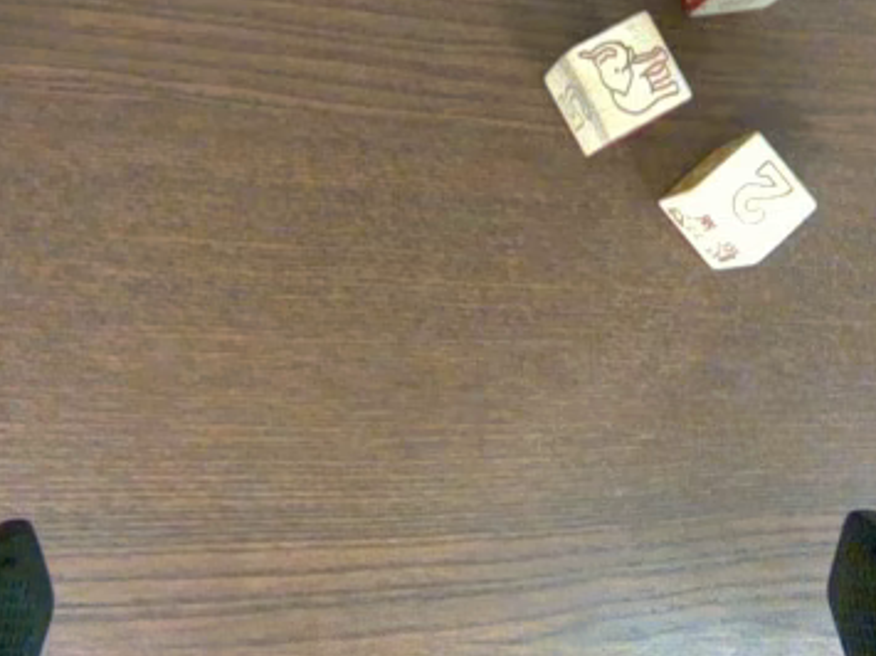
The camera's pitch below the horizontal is 83°.
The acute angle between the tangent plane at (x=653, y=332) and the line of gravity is 90°.
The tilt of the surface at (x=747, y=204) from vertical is 87°.
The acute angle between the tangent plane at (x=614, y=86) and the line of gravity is 86°.
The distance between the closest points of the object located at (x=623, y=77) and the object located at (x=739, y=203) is 1.8 cm.
